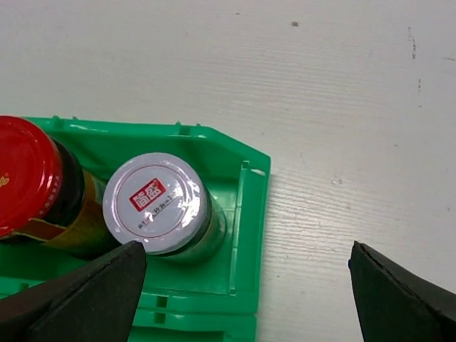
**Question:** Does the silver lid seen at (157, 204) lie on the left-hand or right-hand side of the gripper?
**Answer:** left

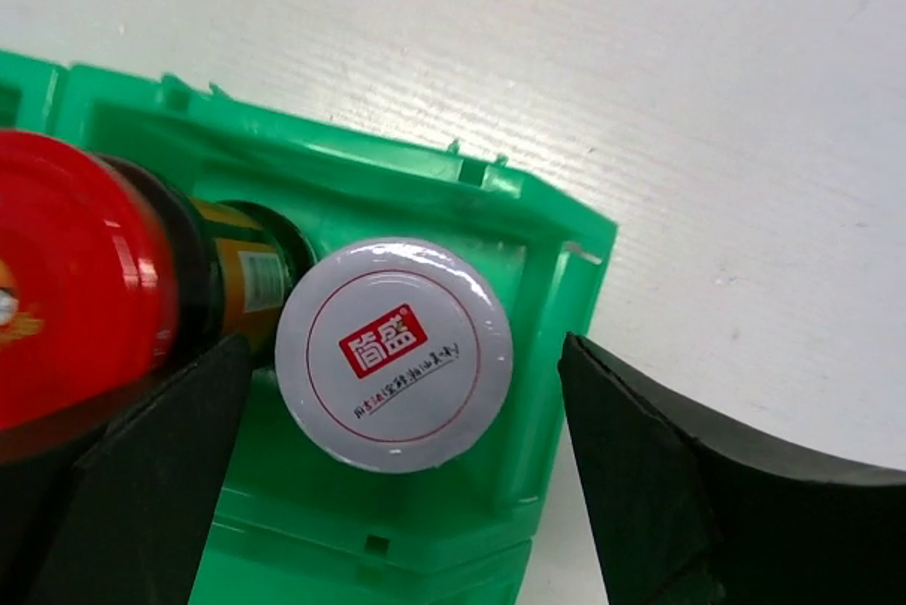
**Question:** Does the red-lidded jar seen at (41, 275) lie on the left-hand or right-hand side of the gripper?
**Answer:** left

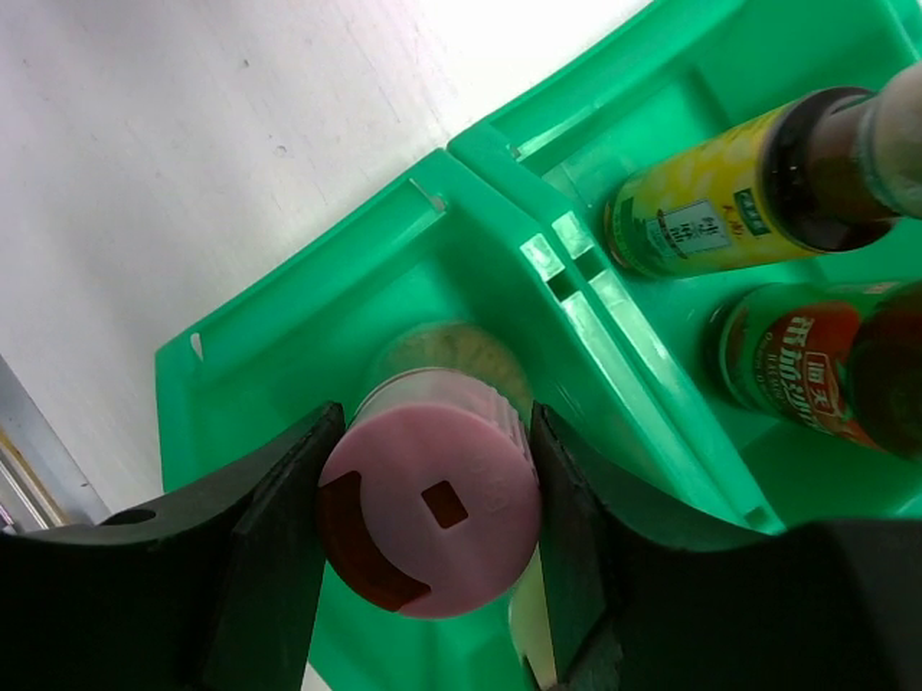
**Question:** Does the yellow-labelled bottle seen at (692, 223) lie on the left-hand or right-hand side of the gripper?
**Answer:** right

